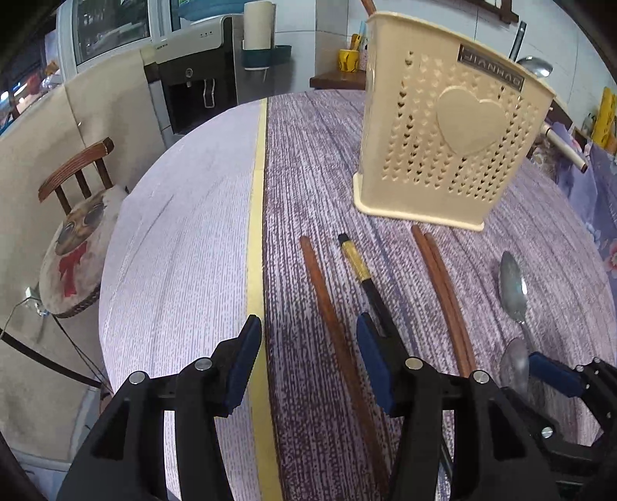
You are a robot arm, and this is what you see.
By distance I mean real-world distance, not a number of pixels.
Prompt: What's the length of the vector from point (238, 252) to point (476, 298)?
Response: 17.7 cm

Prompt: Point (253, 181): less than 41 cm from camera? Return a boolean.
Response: true

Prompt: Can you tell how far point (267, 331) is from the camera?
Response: 12.8 cm

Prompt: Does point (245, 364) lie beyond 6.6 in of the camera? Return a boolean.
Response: false

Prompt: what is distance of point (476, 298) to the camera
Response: 13.9 cm

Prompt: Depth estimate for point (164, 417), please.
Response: 9.2 cm

